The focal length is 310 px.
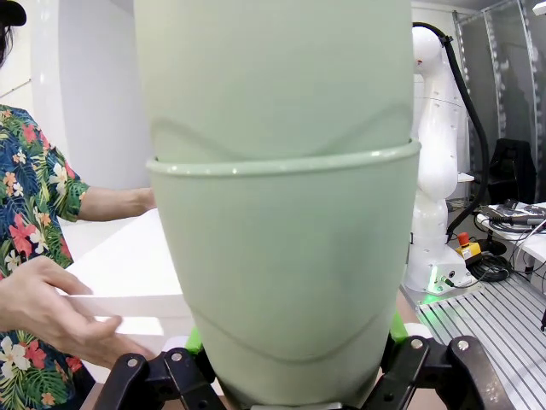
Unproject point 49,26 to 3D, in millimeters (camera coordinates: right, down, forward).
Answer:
(-1455, -1195, 1357)

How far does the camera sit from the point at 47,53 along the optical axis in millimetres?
1414

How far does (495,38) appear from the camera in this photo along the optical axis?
2.404m

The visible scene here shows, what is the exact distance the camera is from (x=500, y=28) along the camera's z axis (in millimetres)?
2270

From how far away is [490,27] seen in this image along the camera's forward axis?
2422 mm

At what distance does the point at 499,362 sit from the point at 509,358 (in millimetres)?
31

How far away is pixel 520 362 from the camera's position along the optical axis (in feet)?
1.513

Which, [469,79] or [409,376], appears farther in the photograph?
[469,79]

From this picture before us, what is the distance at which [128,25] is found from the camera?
92.45 inches

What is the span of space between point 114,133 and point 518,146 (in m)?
3.389

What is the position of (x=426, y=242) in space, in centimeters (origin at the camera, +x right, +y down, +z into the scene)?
(42.1, 8.6, 78.4)

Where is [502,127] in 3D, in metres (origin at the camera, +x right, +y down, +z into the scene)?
(2.526, -0.920, 2.662)

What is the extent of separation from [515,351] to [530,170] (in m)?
2.330

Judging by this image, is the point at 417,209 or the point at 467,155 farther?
the point at 467,155

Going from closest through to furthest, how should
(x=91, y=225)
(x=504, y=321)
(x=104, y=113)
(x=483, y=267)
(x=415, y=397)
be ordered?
1. (x=415, y=397)
2. (x=504, y=321)
3. (x=483, y=267)
4. (x=91, y=225)
5. (x=104, y=113)

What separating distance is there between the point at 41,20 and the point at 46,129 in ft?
2.527

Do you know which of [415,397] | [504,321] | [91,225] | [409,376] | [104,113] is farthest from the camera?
[104,113]

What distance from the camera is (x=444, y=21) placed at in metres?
2.982

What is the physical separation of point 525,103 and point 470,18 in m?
1.357

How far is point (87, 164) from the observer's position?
182.0 cm

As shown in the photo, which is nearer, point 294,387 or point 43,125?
point 294,387

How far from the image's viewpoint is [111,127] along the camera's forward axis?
7.022 ft

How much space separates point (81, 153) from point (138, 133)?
36.33 inches
